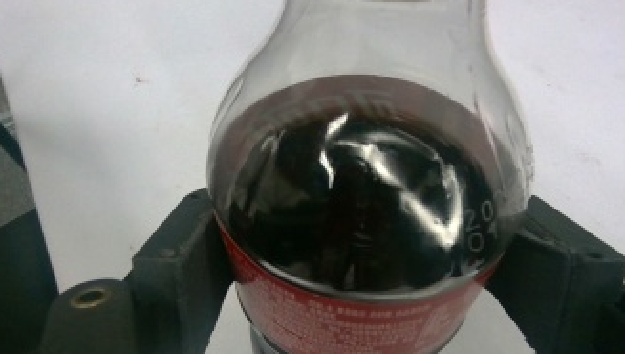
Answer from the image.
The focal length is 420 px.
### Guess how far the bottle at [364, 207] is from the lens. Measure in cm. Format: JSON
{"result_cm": 6.5}

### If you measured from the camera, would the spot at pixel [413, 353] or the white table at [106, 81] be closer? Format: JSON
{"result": "spot at pixel [413, 353]"}

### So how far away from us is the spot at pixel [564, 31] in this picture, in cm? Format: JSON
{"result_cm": 29.3}

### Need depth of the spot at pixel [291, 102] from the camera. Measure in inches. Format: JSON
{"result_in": 2.7}

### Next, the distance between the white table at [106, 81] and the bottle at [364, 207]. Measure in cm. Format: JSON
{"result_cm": 28.5}

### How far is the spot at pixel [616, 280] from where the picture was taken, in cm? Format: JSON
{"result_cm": 6.9}

